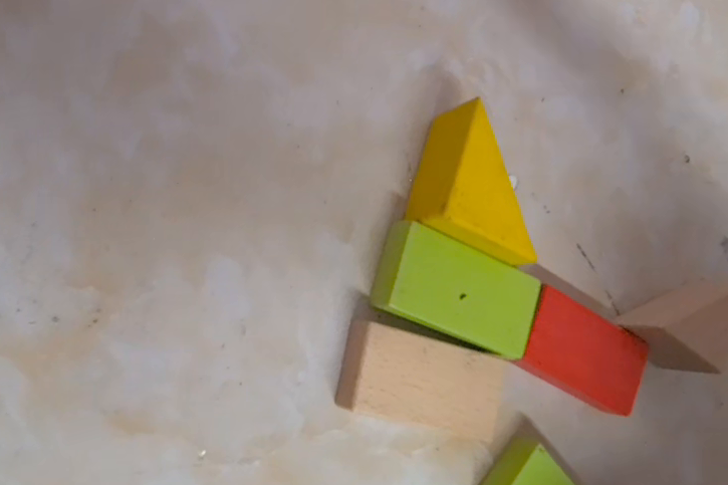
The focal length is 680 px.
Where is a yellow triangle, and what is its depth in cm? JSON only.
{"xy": [471, 184], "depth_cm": 22.6}
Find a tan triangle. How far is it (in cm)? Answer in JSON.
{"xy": [688, 326], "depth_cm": 26.5}
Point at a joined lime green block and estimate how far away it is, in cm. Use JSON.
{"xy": [456, 285], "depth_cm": 24.0}
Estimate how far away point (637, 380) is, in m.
0.273
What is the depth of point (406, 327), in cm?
24.8
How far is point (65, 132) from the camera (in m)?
0.203
